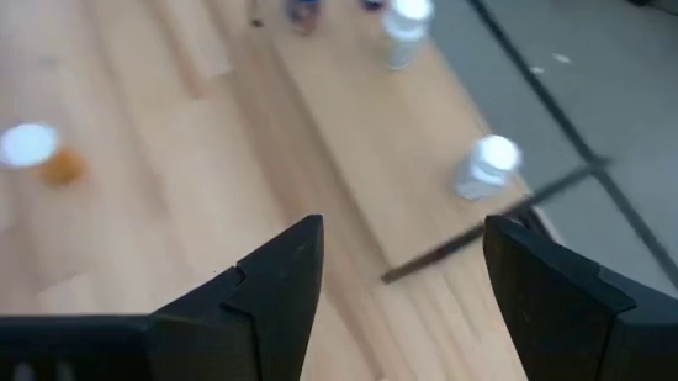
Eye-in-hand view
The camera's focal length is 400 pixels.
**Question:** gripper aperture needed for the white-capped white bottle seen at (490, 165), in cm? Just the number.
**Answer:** 5.0

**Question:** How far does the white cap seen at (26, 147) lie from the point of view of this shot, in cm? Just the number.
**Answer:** 38.1

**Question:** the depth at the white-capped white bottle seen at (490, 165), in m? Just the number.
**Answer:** 0.407

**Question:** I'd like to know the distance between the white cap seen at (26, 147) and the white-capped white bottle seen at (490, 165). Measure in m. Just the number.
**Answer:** 0.454

